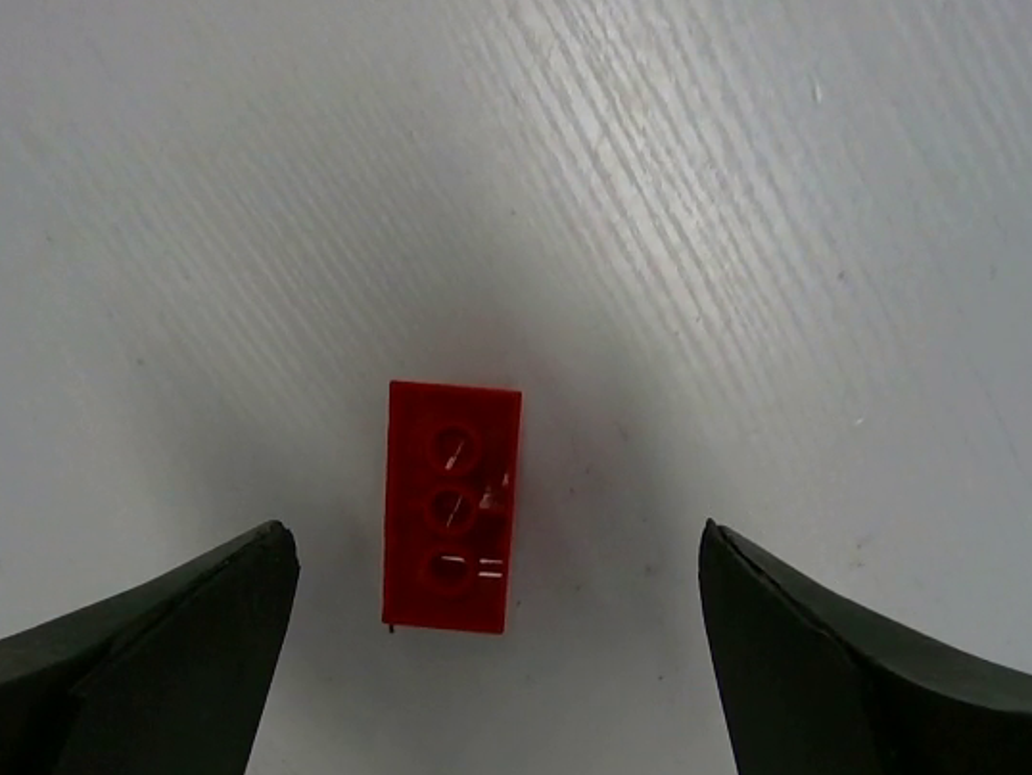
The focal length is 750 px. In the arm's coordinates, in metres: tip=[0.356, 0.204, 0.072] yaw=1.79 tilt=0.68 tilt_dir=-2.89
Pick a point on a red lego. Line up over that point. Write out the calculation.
Red lego: at (453, 436)
Where the gripper would land: (506, 493)
Offset right in the image ~ -0.013 m
Offset up in the image ~ 0.014 m
Image right, in the arm's axes = (cos(yaw), sin(yaw)) = (cos(1.79), sin(1.79)) = (-0.217, 0.976)
Image up, in the arm's axes = (-sin(yaw), cos(yaw)) = (-0.976, -0.217)
Move = offset right * image right + offset up * image up = -0.013 * (-0.217, 0.976) + 0.014 * (-0.976, -0.217) = (-0.011, -0.016) m
Goal = tip + move = (0.356, 0.204) + (-0.011, -0.016) = (0.345, 0.188) m
Distance to move = sqrt((-0.011)**2 + (-0.016)**2) = 0.019 m
Lined up before moving (within 0.02 m)? 0.019 < 0.02, so yes
